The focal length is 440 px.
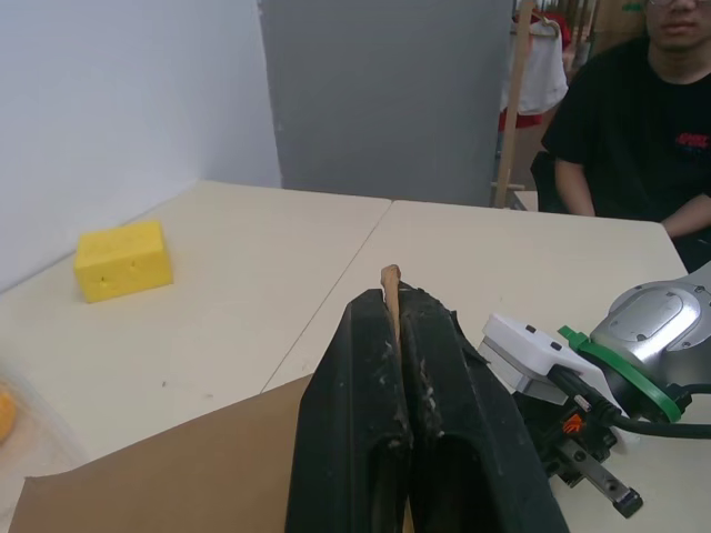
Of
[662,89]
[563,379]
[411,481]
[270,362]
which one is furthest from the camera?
[662,89]

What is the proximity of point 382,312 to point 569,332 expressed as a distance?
9.06 inches

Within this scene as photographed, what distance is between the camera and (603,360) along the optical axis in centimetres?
24.3

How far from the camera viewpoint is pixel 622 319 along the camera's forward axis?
0.868 ft

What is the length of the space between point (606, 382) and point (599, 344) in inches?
1.35

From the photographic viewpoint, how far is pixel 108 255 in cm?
55.1

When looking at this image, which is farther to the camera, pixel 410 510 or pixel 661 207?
pixel 661 207

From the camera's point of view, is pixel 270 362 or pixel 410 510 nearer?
pixel 410 510

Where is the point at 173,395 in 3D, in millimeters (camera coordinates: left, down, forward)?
(169, 121, 403)

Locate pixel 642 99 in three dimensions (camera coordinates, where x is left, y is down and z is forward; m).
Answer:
(-0.571, -0.333, 0.880)

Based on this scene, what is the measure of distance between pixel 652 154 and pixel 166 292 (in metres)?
0.943

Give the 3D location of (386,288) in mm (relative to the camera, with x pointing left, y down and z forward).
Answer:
(-6, 5, 89)

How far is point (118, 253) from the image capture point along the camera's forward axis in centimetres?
55.2

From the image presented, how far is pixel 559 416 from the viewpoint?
23.7 cm

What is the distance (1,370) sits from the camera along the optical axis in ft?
1.428

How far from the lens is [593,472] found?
223 millimetres

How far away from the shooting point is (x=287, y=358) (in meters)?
0.441

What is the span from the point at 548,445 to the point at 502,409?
0.205 meters

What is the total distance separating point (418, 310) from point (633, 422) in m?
0.198

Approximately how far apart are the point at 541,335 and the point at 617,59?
2.992ft

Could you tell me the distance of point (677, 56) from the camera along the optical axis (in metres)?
0.848

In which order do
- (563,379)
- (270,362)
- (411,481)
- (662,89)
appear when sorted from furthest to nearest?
(662,89), (270,362), (563,379), (411,481)

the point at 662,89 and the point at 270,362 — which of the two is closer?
the point at 270,362
